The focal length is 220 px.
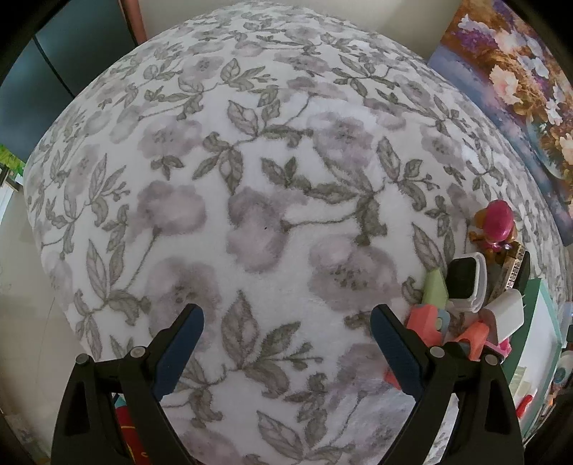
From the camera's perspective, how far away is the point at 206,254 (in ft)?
0.492

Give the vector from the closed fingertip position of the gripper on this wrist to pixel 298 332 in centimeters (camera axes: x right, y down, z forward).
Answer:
(0.9, 2.5, 1.2)

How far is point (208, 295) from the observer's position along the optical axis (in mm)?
144

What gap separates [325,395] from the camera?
0.133 meters

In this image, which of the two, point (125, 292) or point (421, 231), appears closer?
point (125, 292)

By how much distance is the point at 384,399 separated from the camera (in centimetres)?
13.2

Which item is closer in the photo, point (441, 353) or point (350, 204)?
point (441, 353)

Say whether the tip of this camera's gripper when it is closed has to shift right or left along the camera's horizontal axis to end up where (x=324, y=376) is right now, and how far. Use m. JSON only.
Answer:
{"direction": "right", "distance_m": 0.028}

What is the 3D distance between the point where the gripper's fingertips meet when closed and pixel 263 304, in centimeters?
2.2

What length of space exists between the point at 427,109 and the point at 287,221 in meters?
0.253

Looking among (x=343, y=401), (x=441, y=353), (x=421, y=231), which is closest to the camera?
(x=441, y=353)

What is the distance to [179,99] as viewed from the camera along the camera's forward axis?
0.185 meters

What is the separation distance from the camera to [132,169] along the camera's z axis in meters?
0.163

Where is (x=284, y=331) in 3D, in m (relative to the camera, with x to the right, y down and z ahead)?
(-0.001, 0.058, 0.142)

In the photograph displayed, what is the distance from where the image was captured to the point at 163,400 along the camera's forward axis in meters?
0.122

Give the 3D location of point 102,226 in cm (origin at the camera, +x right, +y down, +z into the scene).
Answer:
(-16.7, -1.8, 14.9)

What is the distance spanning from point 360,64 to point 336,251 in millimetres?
273

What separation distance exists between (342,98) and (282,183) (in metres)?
0.131

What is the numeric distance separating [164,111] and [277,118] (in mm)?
127

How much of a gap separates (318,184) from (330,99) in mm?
110

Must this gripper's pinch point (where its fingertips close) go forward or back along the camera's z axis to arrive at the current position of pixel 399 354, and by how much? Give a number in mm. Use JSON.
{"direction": "back", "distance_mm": 55}

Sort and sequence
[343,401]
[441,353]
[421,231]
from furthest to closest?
[421,231], [343,401], [441,353]

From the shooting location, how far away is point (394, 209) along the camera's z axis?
6.59 inches

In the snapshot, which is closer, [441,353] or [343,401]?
[441,353]

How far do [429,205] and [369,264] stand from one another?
0.297 feet

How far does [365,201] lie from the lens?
16.7 centimetres

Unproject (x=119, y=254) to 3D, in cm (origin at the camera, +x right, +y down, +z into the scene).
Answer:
(-13.8, 0.8, 14.5)
